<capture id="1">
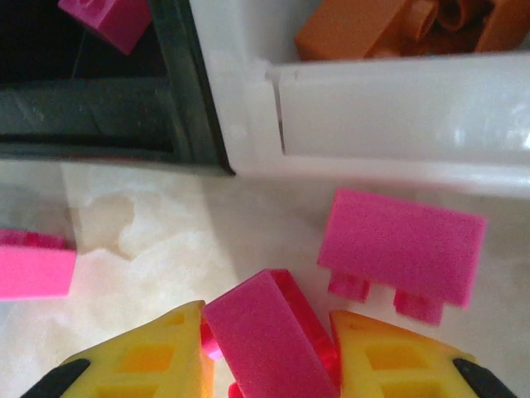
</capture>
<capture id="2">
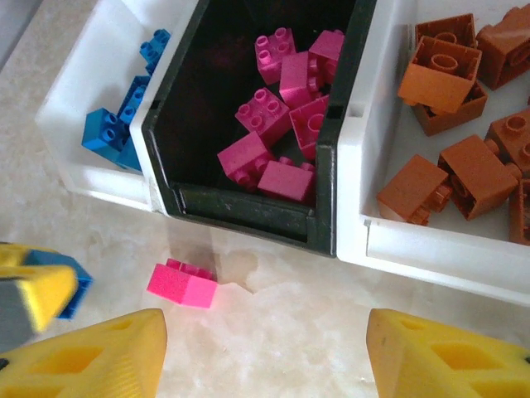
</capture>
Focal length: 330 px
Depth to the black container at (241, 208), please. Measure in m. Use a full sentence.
The distance from the camera to the black container at (241, 208) comes out to 0.192 metres.
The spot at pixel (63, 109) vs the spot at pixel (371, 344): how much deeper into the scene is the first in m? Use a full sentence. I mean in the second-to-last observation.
The spot at pixel (63, 109) is farther from the camera than the spot at pixel (371, 344) by 0.031 metres.
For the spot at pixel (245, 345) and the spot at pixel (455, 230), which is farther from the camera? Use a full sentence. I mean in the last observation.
Of the spot at pixel (245, 345) and the spot at pixel (455, 230), the one with the larger depth is the spot at pixel (245, 345).
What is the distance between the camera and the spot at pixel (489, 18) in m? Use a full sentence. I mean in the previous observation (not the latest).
The distance from the camera to the spot at pixel (489, 18) is 0.077 metres.
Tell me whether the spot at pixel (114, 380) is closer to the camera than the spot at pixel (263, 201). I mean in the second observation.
Yes.
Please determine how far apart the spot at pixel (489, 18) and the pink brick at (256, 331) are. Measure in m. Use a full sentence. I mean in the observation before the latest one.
The distance of the spot at pixel (489, 18) from the pink brick at (256, 331) is about 0.092 metres.
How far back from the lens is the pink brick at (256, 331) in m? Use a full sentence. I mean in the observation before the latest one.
The pink brick at (256, 331) lies at roughly 0.075 metres from the camera.
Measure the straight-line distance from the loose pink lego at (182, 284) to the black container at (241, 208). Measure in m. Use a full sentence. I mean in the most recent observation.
The black container at (241, 208) lies at a distance from the loose pink lego at (182, 284) of about 0.060 metres.
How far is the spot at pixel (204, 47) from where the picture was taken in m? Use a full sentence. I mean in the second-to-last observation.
Relative to the camera, the spot at pixel (204, 47) sits at a depth of 0.069 metres.
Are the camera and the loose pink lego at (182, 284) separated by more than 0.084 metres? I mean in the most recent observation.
Yes.
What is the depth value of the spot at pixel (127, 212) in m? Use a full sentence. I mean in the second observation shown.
Along the camera's viewing axis, the spot at pixel (127, 212) is 0.286 metres out.
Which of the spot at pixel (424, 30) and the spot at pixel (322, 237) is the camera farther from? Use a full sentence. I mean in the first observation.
Looking at the spot at pixel (424, 30) and the spot at pixel (322, 237), the one further back is the spot at pixel (322, 237).
